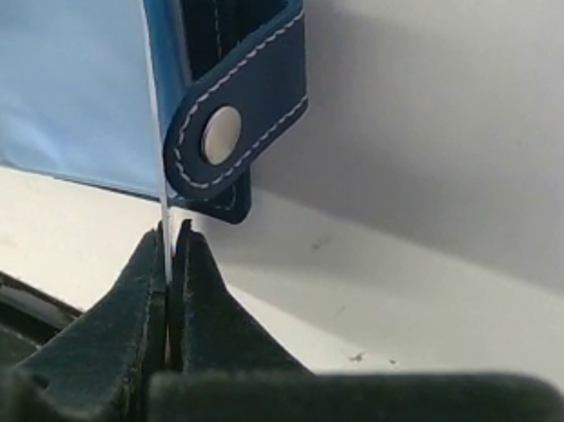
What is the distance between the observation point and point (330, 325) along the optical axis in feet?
0.596

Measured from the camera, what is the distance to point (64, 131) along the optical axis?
0.161 m

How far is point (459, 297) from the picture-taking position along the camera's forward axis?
0.160 metres

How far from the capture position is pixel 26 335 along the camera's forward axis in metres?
0.255

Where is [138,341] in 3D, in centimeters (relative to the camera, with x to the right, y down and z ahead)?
(-1.8, 1.6, 8.9)

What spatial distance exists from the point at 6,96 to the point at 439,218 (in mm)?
102

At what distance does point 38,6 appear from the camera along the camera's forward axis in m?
0.142

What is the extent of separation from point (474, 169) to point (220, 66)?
2.24 inches

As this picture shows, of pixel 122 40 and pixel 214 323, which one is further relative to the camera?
pixel 122 40

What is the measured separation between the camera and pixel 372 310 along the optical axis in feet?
0.568

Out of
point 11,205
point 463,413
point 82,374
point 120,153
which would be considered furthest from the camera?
point 11,205

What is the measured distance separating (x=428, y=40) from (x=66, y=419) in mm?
102

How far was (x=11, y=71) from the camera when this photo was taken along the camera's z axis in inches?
6.16

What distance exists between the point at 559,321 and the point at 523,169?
0.037 m

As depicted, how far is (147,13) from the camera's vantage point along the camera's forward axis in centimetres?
13.3

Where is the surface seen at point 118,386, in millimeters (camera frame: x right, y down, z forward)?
(-17, 18, 73)

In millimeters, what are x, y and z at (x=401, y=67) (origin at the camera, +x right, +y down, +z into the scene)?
(22, -26, 132)

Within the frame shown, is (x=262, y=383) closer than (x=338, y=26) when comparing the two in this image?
Yes

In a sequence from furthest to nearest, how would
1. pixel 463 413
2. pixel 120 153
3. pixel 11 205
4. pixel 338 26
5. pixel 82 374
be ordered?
pixel 11 205, pixel 120 153, pixel 338 26, pixel 82 374, pixel 463 413

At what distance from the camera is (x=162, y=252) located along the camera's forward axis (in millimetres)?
129

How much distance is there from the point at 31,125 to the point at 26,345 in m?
0.120

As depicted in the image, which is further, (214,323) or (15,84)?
(15,84)
